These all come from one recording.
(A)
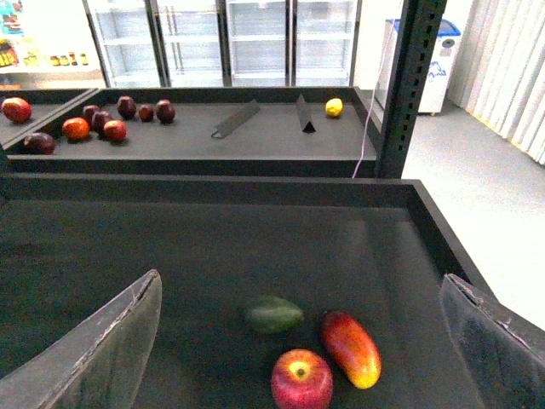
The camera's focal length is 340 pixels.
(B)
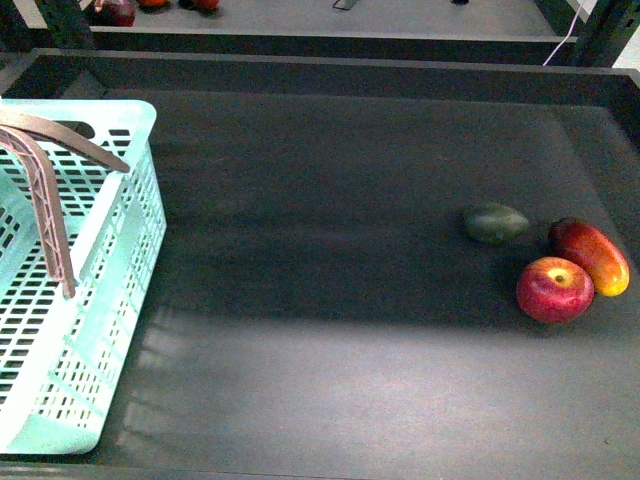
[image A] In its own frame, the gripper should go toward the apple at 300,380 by 2.6 cm to the right and 32.8 cm down.
